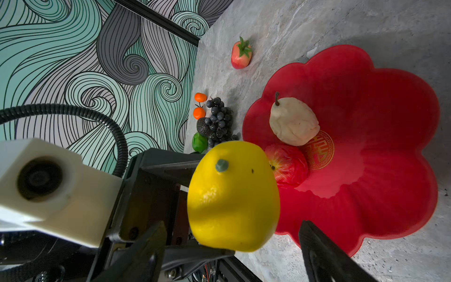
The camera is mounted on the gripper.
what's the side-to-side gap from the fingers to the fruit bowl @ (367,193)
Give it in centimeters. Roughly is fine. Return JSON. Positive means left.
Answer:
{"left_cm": -16}
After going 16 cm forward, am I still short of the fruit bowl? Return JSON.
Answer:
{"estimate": false}
